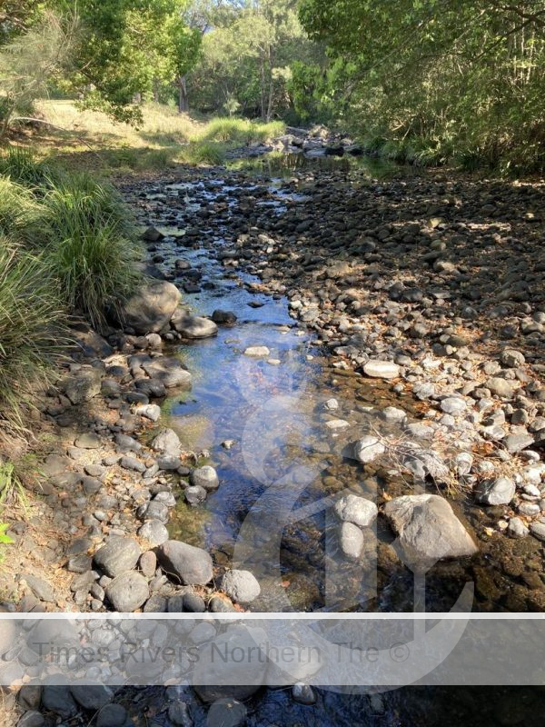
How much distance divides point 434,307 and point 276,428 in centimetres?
295

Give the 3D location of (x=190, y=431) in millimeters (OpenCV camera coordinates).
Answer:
(-641, 528, 4523)

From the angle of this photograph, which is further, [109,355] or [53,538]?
[109,355]

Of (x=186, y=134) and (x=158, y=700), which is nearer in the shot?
(x=158, y=700)

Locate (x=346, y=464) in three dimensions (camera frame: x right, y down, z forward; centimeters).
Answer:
(52, 72, 410)

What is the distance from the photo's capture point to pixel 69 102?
2656cm

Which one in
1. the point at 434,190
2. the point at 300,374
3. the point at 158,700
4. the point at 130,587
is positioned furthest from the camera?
the point at 434,190

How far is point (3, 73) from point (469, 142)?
31.5 feet

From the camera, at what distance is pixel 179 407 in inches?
193

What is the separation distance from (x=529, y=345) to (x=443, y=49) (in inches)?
218

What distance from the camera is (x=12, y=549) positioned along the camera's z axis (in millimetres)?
3021

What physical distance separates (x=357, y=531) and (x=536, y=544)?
3.36 ft

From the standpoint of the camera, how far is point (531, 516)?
3.53m

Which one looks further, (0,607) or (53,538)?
(53,538)

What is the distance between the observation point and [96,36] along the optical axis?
1127 cm

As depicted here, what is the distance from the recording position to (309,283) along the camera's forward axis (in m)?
7.82

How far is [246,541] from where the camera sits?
11.2ft

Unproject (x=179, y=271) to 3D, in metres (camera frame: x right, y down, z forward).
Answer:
(-1.35, -1.34, 8.44)

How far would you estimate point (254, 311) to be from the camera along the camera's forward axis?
7160mm

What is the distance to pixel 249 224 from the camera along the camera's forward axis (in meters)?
11.1

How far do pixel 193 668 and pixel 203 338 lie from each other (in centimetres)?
416

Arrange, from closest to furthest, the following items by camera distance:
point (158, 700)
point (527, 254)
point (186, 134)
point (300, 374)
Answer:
1. point (158, 700)
2. point (300, 374)
3. point (527, 254)
4. point (186, 134)

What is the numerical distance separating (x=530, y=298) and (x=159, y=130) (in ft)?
80.3
